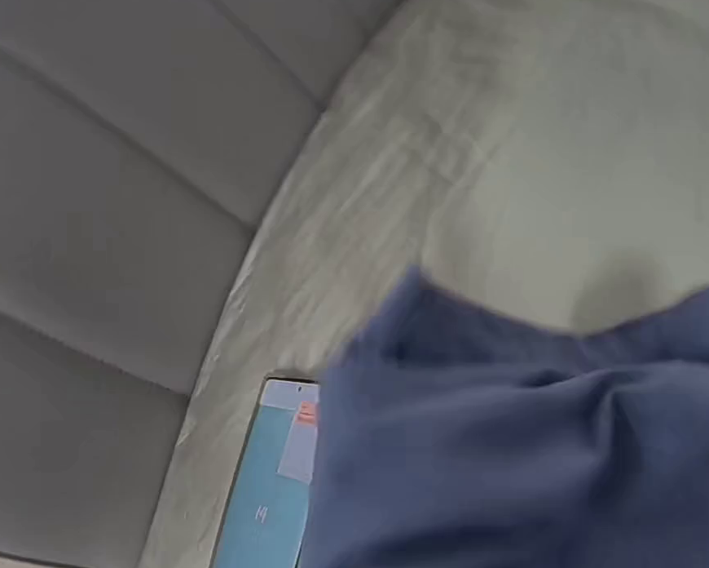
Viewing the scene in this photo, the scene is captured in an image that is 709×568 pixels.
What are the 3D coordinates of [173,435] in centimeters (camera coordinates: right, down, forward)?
(-16.0, 12.2, 37.1)

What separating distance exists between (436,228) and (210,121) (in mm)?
254

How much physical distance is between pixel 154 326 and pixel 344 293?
0.17 meters

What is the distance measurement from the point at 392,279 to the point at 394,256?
1.7 centimetres

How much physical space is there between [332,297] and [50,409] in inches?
8.96

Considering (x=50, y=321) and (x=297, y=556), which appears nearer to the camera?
(x=297, y=556)

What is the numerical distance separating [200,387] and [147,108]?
243 millimetres

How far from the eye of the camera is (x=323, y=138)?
459 millimetres

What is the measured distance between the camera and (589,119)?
0.839ft

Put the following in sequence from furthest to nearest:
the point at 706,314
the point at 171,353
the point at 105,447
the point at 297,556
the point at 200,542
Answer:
the point at 171,353 > the point at 105,447 > the point at 200,542 > the point at 297,556 > the point at 706,314

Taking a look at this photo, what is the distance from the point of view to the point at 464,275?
25.5 centimetres

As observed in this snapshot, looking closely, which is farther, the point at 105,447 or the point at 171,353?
the point at 171,353

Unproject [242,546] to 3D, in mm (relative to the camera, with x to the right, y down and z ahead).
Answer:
(-75, 156, 250)

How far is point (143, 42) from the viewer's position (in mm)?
362

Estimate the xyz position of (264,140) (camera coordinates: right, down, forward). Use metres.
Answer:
(-0.092, -0.145, 0.458)

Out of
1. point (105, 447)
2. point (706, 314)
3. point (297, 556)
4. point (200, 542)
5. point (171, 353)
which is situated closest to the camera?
point (706, 314)

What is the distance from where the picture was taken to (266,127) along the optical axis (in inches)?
18.08

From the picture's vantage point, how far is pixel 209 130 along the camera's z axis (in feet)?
1.36

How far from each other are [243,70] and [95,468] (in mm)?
380

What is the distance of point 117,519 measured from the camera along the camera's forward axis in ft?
1.05

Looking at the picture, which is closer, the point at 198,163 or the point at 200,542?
the point at 200,542

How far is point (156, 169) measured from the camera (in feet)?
1.24

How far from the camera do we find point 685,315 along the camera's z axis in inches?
6.33
